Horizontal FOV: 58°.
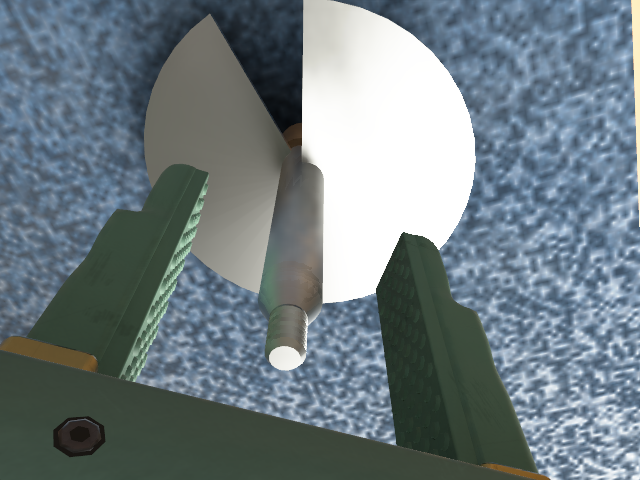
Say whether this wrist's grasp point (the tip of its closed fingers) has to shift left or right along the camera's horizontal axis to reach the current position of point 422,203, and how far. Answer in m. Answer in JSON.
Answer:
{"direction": "right", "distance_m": 0.039}

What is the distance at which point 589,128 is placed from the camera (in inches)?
7.93

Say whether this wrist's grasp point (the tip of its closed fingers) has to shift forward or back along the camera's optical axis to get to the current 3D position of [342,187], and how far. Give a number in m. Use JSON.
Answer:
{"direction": "forward", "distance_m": 0.031}

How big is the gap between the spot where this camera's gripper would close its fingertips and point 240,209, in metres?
0.050

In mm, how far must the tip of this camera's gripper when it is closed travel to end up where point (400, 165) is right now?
46

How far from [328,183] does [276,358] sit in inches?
3.33

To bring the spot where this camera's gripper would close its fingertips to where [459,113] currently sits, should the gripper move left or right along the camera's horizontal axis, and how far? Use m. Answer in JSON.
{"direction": "right", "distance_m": 0.047}

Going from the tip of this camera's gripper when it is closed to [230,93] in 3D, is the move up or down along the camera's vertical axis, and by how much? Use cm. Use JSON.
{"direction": "up", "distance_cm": 4.5}

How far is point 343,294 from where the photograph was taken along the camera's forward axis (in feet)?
0.694

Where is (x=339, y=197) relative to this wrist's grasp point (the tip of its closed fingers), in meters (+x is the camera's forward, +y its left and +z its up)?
(0.034, -0.012, 0.012)

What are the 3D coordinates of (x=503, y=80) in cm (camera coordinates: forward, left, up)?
(19.4, -6.2, 5.4)

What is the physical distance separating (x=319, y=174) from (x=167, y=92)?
5.8 cm

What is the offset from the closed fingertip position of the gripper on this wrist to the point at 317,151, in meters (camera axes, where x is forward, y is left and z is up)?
(0.022, -0.005, 0.025)

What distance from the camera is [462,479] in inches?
2.64

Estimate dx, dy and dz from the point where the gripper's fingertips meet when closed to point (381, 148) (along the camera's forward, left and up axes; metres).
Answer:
(0.023, -0.025, 0.026)

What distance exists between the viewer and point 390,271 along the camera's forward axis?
15.1cm

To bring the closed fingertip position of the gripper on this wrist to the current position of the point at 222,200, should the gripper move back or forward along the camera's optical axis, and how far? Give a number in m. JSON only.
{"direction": "forward", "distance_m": 0.044}

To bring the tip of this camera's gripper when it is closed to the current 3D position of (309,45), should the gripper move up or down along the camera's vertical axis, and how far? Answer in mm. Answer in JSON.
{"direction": "up", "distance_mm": 51}

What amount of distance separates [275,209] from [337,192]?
0.115 ft

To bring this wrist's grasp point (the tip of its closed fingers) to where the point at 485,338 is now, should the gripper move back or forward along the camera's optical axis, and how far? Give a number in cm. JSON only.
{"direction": "back", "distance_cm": 3.3}
